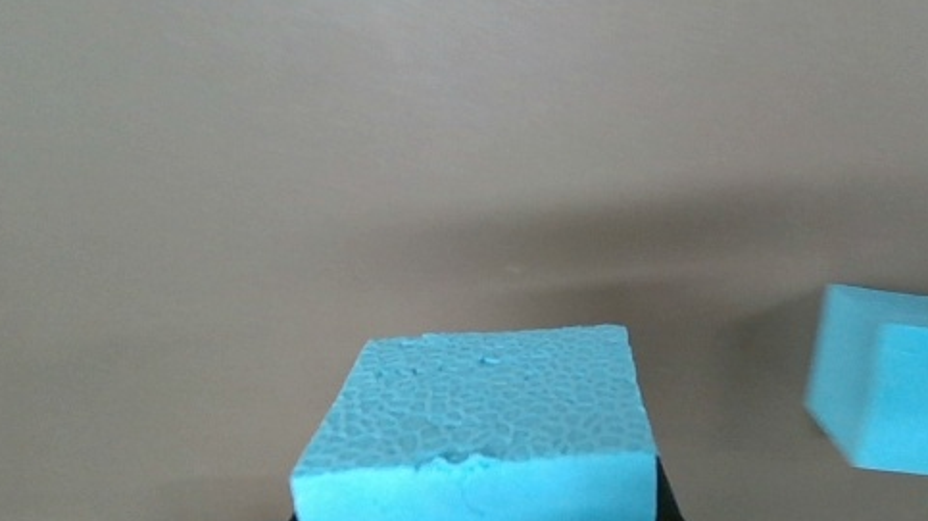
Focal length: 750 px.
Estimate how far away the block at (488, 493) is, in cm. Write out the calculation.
Actual span ≈ 5.8 cm
Edges: (293, 493), (656, 493)
Span in pixels = 656 - 293 = 363 px
Distance from the camera = focal length * actual span / span in pixels = 750 * 5.8 / 363 = 12.0 cm
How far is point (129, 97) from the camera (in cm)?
32.9
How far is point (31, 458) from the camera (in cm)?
35.6
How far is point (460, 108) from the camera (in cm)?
33.2
